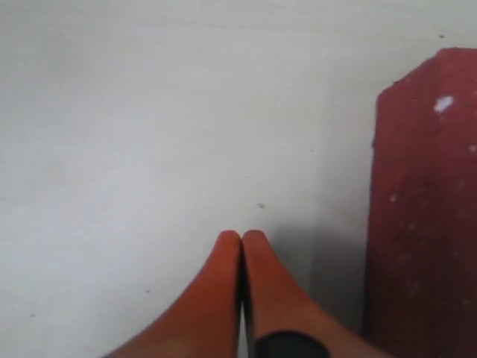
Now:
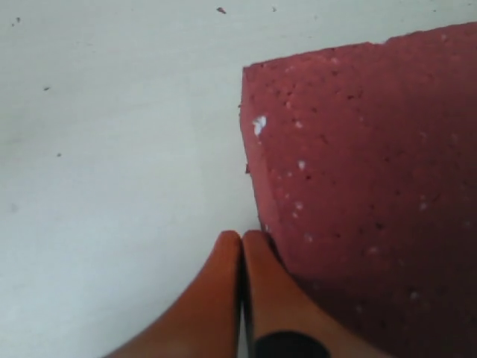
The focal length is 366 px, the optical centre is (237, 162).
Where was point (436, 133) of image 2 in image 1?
out of view
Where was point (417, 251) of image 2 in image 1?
out of view
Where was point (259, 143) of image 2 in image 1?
moved
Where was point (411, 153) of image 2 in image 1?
out of view
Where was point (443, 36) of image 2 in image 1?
out of view
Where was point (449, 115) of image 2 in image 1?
out of view
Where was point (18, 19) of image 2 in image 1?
out of view
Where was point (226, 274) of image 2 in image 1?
on the gripper
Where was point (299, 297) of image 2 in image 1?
on the gripper
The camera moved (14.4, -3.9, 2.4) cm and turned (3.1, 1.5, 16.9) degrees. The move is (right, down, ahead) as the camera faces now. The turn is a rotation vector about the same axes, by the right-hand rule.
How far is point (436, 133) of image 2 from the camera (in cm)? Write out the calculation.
Match in image 1: out of view, so can't triangulate
Depth ≈ 10.3 cm
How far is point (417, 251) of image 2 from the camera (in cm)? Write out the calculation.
Match in image 1: out of view, so can't triangulate
Depth ≈ 9.8 cm
